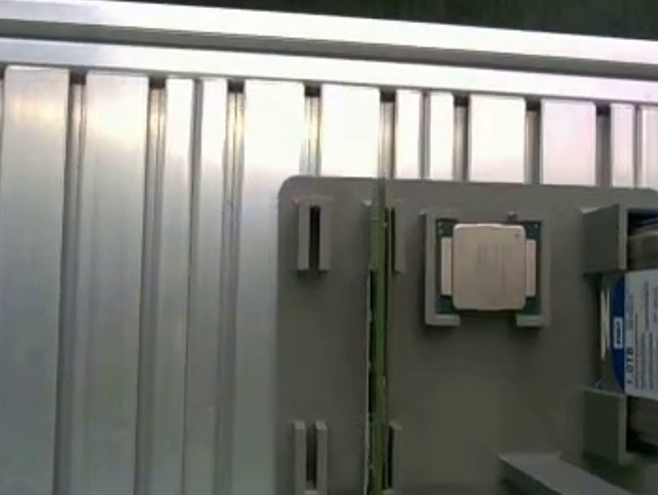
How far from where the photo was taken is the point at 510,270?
0.372 m

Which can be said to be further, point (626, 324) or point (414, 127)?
point (414, 127)

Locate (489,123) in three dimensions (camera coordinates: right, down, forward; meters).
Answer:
(0.086, -0.066, 0.401)

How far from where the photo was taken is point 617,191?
39.7 centimetres

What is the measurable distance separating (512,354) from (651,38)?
1.171 meters

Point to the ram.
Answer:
[378,364]

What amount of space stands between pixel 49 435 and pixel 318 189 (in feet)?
0.597

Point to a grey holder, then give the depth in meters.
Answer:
(474, 443), 0.374 meters

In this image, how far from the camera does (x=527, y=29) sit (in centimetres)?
132.5

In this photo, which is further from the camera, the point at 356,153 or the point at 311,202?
the point at 356,153

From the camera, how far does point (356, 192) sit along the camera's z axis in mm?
383

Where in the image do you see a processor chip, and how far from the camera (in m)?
(489, 268), 0.371 m

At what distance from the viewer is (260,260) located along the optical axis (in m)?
0.379

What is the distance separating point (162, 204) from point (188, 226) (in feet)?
0.058

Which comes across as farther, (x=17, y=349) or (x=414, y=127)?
(x=414, y=127)

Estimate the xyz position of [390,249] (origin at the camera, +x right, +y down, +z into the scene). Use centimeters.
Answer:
(3.0, 0.1, 35.8)

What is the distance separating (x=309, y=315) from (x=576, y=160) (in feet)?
0.551

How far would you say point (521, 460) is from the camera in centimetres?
37.1

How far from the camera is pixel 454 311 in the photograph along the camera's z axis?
372 millimetres

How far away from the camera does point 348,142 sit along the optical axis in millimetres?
392
